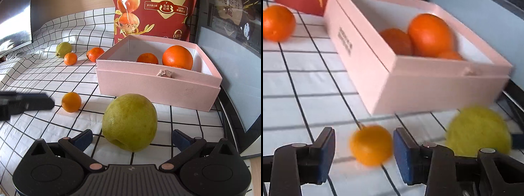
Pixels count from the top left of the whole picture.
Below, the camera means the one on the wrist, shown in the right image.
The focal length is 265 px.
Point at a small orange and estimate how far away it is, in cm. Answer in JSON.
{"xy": [371, 145], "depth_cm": 19.5}
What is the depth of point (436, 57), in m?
0.347
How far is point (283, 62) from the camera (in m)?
0.283
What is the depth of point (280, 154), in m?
0.091
